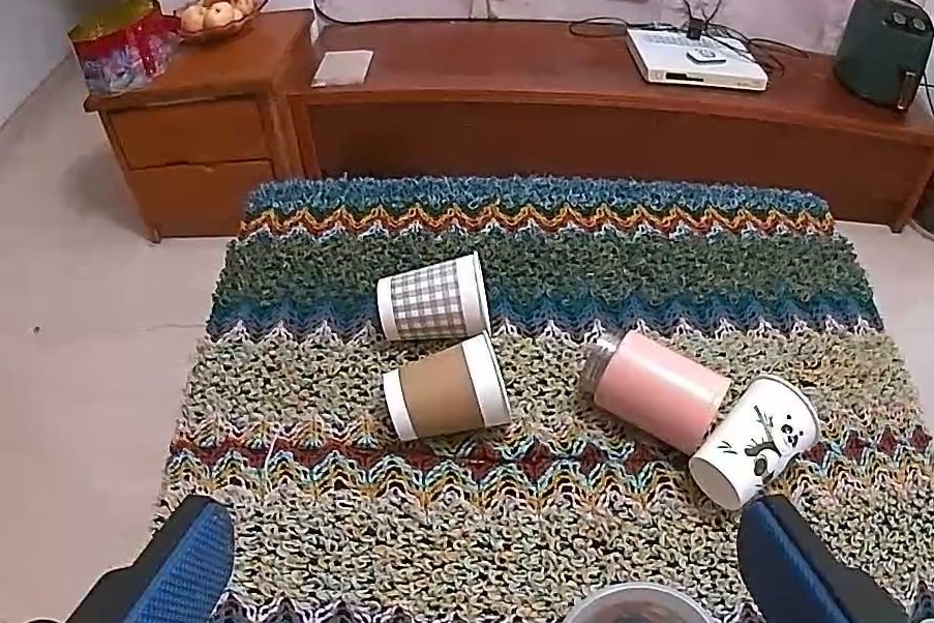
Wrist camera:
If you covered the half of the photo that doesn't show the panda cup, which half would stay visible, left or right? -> right
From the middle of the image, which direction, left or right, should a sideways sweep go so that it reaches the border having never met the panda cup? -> left
